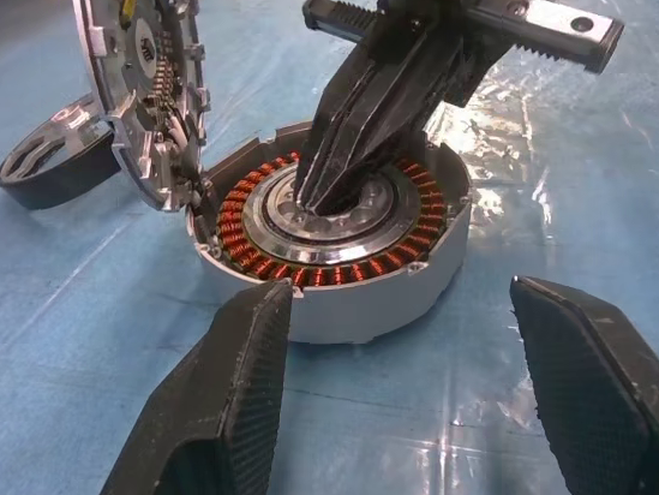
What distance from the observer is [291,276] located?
0.139m

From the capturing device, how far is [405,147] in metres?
0.166

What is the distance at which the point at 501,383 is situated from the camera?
0.132 m

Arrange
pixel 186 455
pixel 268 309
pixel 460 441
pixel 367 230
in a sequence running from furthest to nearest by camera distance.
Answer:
pixel 367 230 → pixel 460 441 → pixel 268 309 → pixel 186 455

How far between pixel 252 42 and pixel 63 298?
0.277 m

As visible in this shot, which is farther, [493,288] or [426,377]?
[493,288]

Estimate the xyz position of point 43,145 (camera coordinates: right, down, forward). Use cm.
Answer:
(-13.3, -4.7, 22.3)

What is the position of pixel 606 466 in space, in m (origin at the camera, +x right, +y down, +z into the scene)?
(0.041, 0.033, 0.067)

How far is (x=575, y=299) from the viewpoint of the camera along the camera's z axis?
0.082 m

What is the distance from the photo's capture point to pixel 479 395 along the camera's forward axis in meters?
0.130

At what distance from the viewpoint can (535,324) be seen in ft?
0.309

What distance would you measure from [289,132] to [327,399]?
0.339 ft

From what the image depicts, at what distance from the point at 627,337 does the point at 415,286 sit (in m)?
0.068

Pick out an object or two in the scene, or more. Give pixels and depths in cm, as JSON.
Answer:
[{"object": "housing", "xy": [360, 300], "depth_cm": 13.2}, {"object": "dark wheel", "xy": [47, 170], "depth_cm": 20.4}]

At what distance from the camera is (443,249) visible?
0.450ft

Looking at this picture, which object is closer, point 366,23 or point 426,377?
point 426,377

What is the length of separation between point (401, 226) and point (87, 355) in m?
0.114

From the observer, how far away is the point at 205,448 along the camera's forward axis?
0.061 metres
